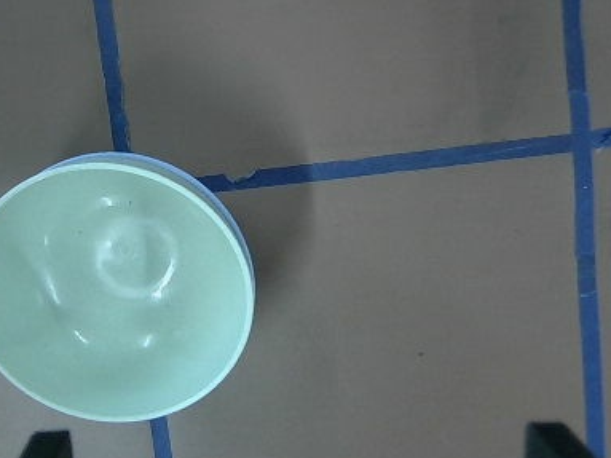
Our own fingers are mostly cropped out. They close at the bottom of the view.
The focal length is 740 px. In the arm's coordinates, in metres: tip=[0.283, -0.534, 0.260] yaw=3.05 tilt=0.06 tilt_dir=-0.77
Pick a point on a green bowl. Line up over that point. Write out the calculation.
Green bowl: pixel (110, 270)
Spot straight below the gripper: (287, 253)
Offset right in the picture ≈ -0.097 m
Offset up in the picture ≈ -0.006 m
Picture right, in the arm's axes = (cos(yaw), sin(yaw)) = (cos(3.05), sin(3.05)) = (-0.996, 0.091)
Picture up, in the arm's axes = (-sin(yaw), cos(yaw)) = (-0.091, -0.996)
Move = offset right * picture right + offset up * picture up = -0.097 * (-0.996, 0.091) + (-0.006) * (-0.091, -0.996) = (0.097, -0.003) m
New position = tip + move = (0.283, -0.534) + (0.097, -0.003) = (0.380, -0.537) m
Distance to move = sqrt(0.097^2 + (-0.003)^2) = 0.097 m
Lined up to begin with (within 0.02 m)? 0.097 >= 0.02, so no
